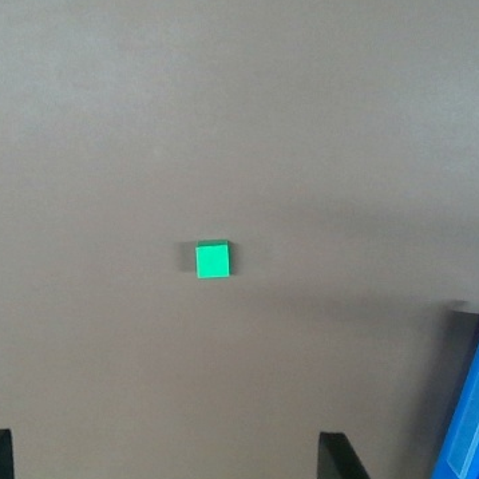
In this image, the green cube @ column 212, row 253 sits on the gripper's right.
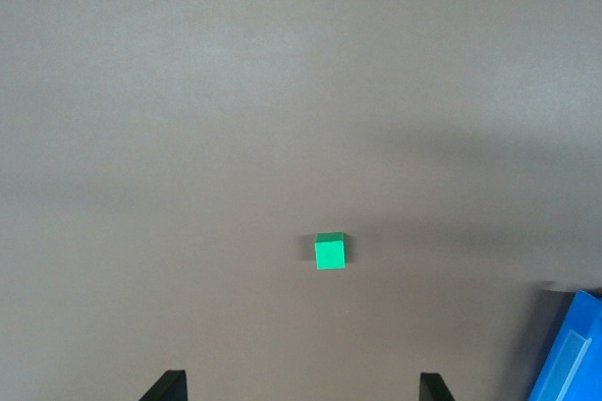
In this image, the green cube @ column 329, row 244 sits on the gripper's right.
